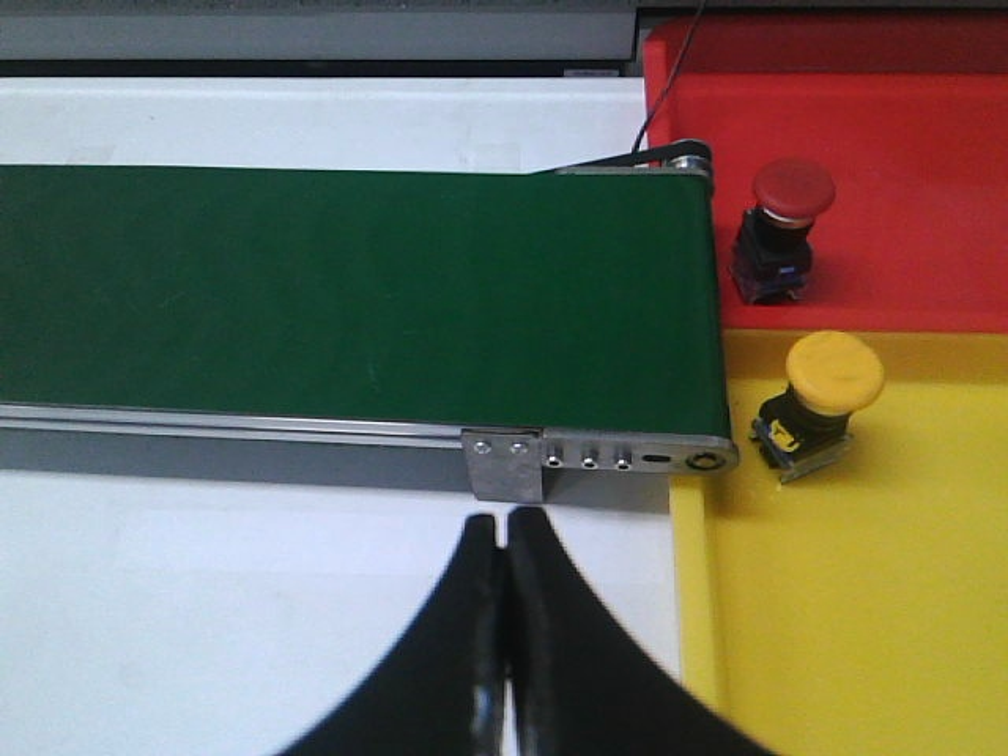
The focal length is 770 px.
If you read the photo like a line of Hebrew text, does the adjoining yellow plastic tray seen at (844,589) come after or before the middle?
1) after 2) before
2)
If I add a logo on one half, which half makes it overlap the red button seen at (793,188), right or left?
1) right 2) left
1)
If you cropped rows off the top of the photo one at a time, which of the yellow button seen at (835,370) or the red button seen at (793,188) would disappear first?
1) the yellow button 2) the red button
2)
